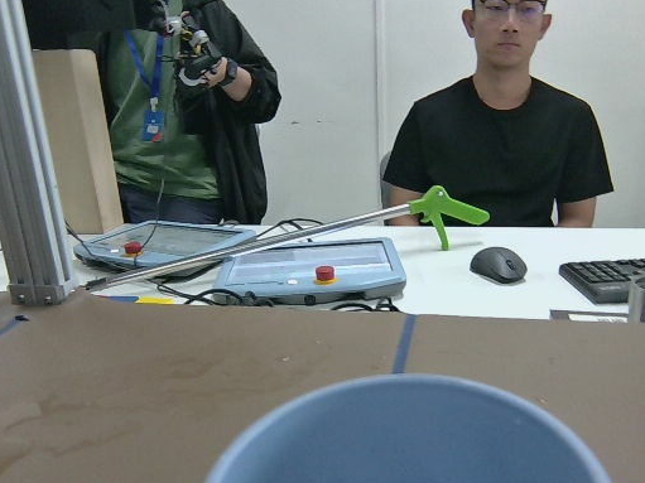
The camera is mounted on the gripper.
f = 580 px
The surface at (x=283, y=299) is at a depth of 857 mm.
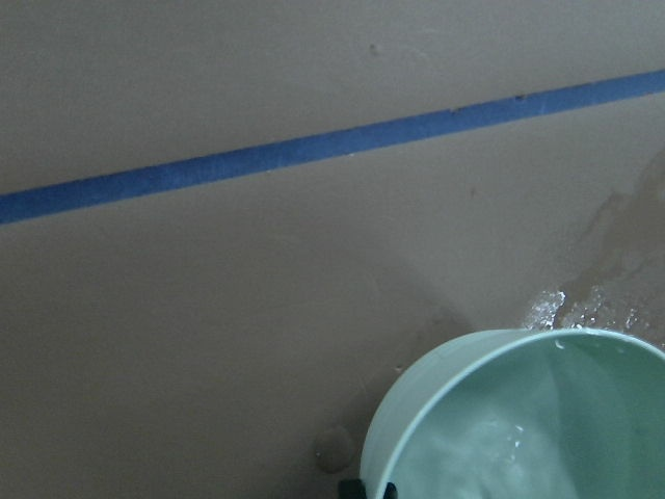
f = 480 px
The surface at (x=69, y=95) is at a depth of 164 mm.
